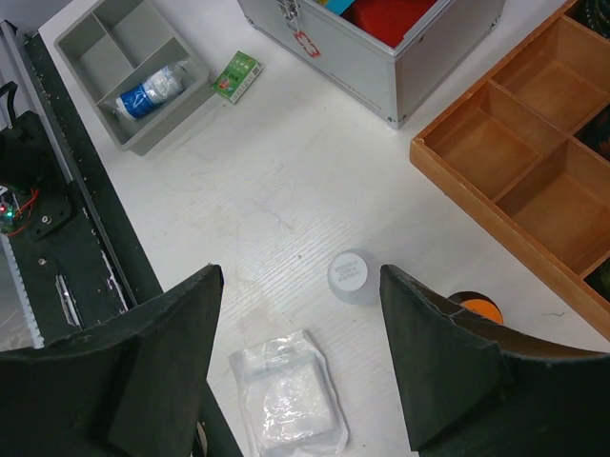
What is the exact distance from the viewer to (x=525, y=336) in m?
0.080

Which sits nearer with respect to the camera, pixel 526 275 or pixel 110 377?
pixel 110 377

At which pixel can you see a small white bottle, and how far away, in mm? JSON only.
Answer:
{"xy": [352, 276], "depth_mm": 268}

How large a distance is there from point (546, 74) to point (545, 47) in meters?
0.025

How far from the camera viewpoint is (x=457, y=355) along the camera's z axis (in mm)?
76

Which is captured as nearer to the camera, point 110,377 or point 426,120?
point 110,377

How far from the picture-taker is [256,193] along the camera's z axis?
41.5 centimetres

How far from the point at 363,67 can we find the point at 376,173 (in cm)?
10.5

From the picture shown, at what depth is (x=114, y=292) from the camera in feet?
1.409

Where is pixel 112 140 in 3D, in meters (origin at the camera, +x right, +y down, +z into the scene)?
(-0.230, -0.107, 0.443)

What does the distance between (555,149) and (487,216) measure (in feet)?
0.252

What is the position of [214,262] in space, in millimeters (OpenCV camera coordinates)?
(-99, 36, 408)

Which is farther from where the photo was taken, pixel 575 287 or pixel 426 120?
pixel 426 120

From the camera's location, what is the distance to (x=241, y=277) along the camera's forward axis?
1.298ft

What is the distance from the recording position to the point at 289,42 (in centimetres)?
42.2

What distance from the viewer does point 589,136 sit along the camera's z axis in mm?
306

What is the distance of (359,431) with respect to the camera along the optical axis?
1.086ft
